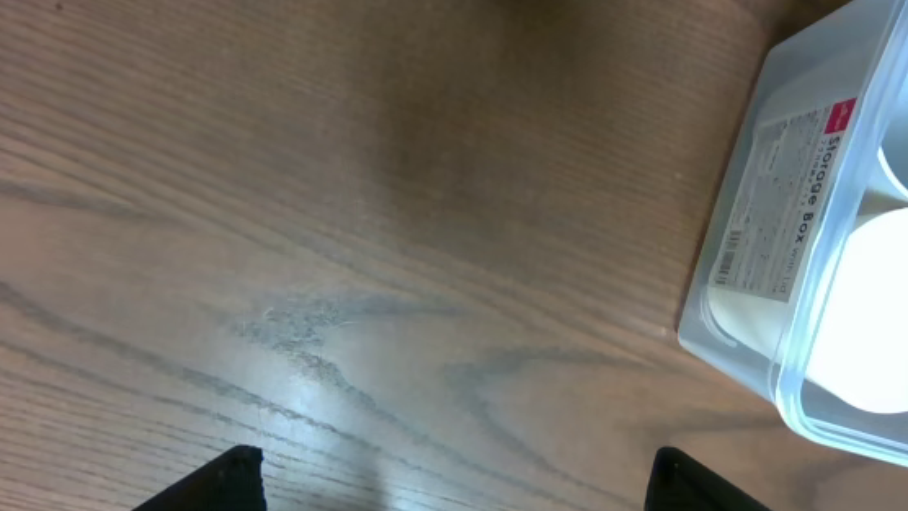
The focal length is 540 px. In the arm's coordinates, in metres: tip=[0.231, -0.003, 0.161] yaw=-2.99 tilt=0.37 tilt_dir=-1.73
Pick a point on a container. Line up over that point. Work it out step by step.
Container: pixel (791, 211)
Going straight down, the gripper lands at: (411, 321)
Offset right in the picture ≈ 0.141 m
Offset up in the picture ≈ 0.053 m
Picture right, in the arm's axes = (cos(yaw), sin(yaw)) = (cos(-2.99), sin(-2.99)) = (-0.989, -0.151)
Picture up, in the arm's axes = (-sin(yaw), cos(yaw)) = (0.151, -0.989)
Move = offset right * picture right + offset up * picture up = 0.141 * (-0.989, -0.151) + 0.053 * (0.151, -0.989) = (-0.131, -0.074) m
Target = tip + move = (0.231, -0.003) + (-0.131, -0.074) = (0.100, -0.077) m
Distance to move = sqrt((-0.131)^2 + (-0.074)^2) = 0.150 m
Lined up before moving (within 0.02 m)? 0.150 >= 0.02, so no
